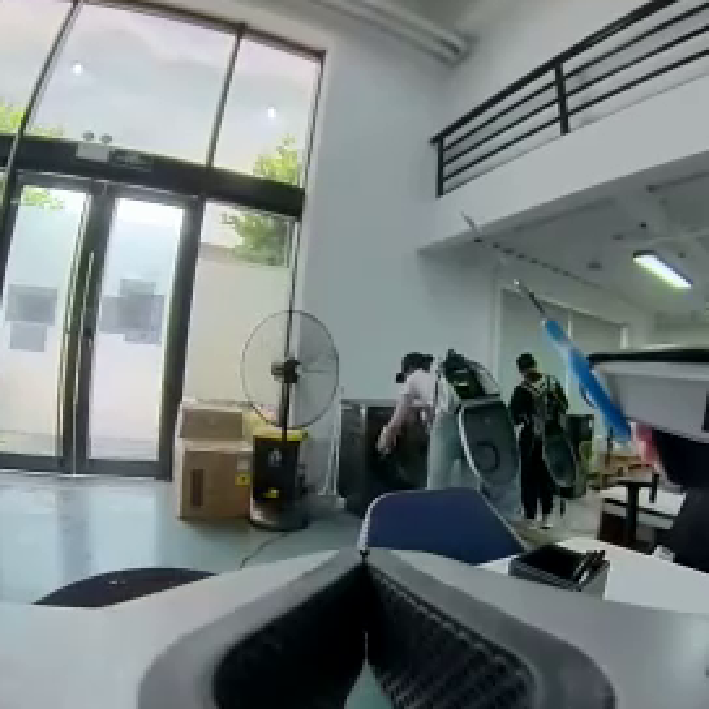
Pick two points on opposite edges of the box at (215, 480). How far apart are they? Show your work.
Real size: about 49.0 cm
Edges: (175, 480), (248, 480)
Size in pixels = 248 - 175 = 73 px
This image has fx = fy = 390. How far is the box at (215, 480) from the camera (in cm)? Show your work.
Distance = focal length * real size / size in pixels = 390 * 49.0 / 73 = 261.8 cm
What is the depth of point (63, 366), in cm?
276.3
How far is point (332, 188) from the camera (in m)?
3.627
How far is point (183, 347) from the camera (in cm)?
319.7
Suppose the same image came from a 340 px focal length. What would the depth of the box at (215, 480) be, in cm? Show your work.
Distance = focal length * real size / size in pixels = 340 * 49.0 / 73 = 228.2 cm
